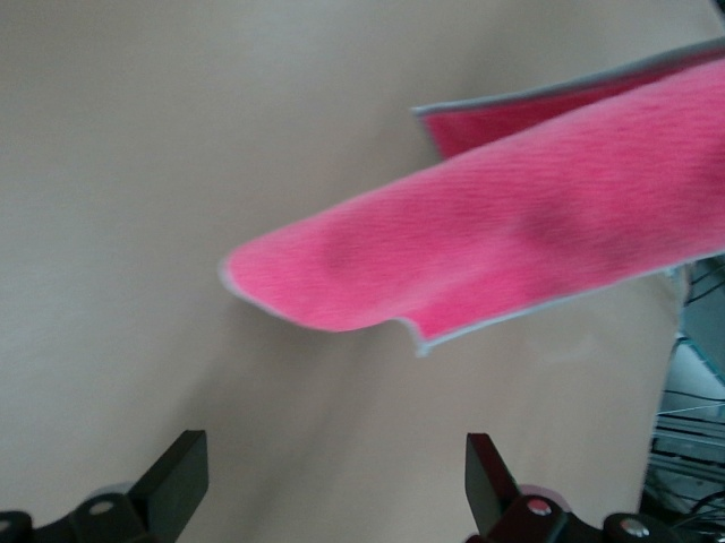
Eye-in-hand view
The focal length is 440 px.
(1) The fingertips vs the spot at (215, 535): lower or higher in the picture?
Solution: Higher
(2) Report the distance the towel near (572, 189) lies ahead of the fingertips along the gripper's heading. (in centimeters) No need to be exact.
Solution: 8 cm
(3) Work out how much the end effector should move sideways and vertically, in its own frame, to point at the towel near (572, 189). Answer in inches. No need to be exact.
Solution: Right by 5 in; up by 4 in
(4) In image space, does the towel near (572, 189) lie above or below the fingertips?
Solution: Above
